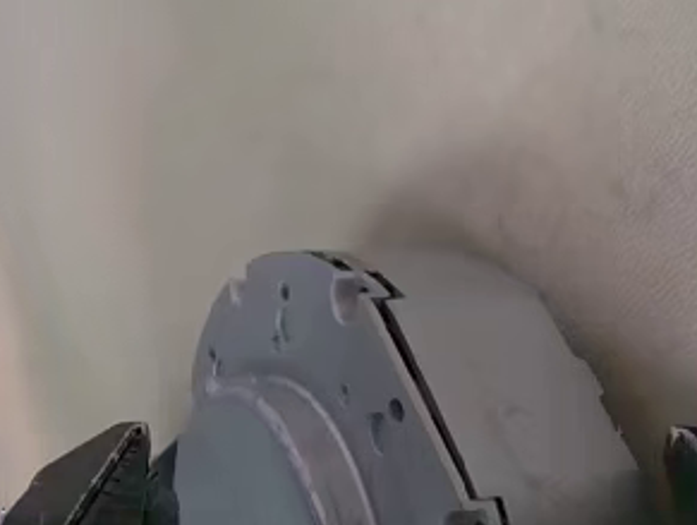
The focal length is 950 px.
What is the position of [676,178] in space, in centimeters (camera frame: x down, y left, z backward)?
(-0.9, -3.7, -11.0)

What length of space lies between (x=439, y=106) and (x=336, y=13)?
0.135 feet

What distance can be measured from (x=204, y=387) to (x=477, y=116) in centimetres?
5.8

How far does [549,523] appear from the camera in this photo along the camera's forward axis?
9.0 cm

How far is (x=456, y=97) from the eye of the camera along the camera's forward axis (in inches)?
5.80

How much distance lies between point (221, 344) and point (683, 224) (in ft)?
0.220

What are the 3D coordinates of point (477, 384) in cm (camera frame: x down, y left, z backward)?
(1.3, -1.3, -9.8)

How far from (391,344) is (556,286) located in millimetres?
37

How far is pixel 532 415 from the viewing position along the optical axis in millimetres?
98

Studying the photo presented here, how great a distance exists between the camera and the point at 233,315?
136 millimetres

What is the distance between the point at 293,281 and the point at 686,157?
0.158 ft

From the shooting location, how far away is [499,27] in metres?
0.138

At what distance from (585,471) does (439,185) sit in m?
0.064

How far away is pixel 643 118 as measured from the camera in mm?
115

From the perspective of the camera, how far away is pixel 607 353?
11.8 cm

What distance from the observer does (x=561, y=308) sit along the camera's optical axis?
0.125 meters

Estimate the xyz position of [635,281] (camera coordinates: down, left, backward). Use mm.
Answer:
(2, -34, -115)

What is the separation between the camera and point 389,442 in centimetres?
9.7
